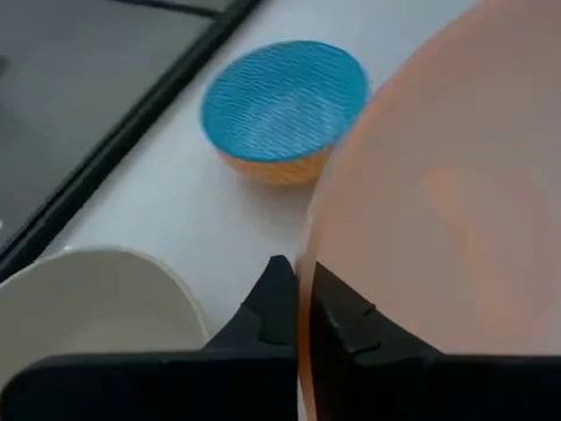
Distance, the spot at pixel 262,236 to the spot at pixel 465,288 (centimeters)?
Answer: approximately 16.9 cm
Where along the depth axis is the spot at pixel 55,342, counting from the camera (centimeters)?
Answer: approximately 24.9 cm
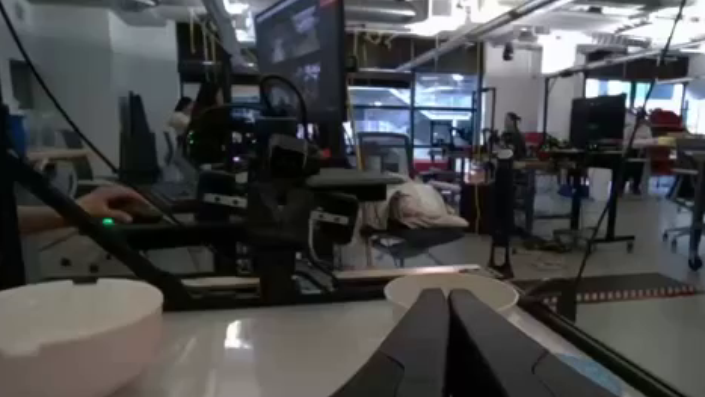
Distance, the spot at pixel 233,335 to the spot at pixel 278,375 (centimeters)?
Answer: approximately 12.7 cm
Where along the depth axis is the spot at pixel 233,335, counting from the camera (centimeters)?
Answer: approximately 63.4 cm
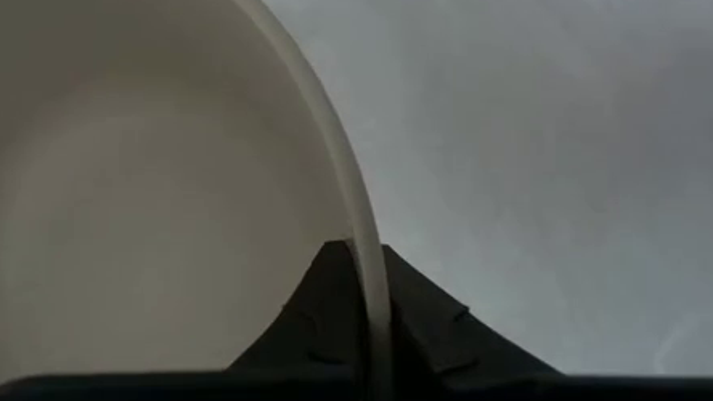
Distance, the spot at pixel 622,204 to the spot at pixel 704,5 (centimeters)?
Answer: approximately 5.8 cm
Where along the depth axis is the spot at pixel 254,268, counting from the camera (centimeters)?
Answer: approximately 13.8 cm
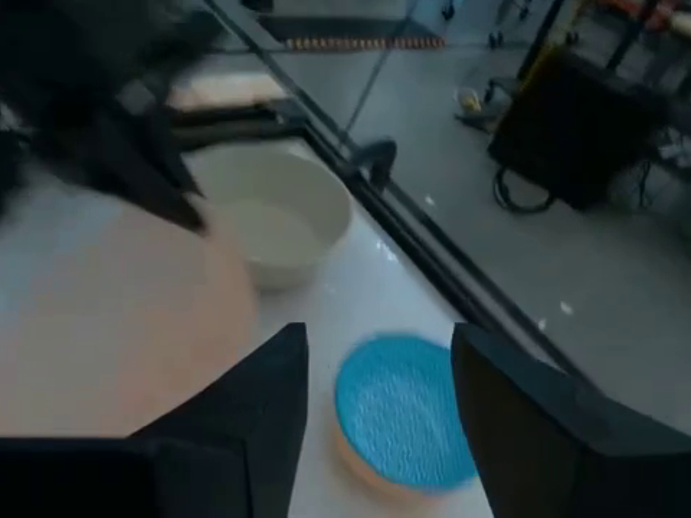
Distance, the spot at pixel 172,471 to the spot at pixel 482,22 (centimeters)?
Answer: approximately 482.2 cm
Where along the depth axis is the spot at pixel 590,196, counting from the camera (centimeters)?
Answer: approximately 233.8 cm
